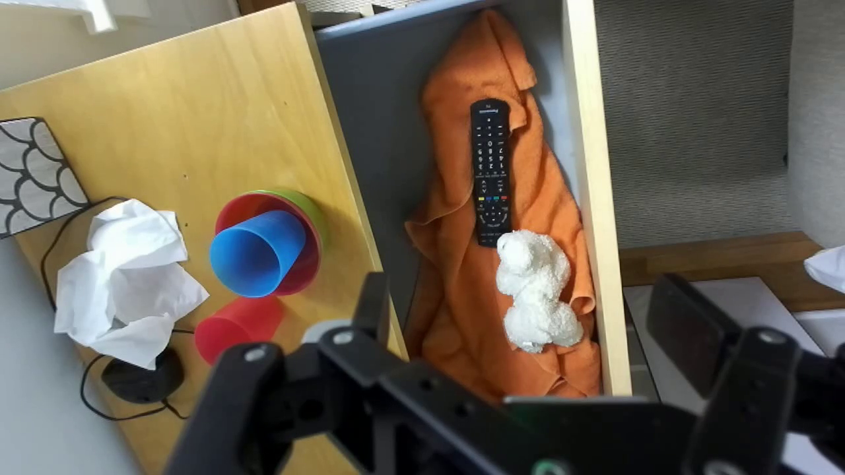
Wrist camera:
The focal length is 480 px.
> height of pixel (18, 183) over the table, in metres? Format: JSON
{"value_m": 0.070}
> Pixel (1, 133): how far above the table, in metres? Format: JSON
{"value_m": 0.058}
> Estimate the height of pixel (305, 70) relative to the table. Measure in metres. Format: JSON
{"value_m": 0.000}
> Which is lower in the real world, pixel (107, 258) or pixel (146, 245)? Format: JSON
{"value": "pixel (146, 245)"}
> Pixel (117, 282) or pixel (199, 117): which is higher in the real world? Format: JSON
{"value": "pixel (117, 282)"}
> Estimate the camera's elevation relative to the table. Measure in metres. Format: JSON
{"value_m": 0.487}
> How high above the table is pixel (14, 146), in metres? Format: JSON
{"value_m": 0.054}
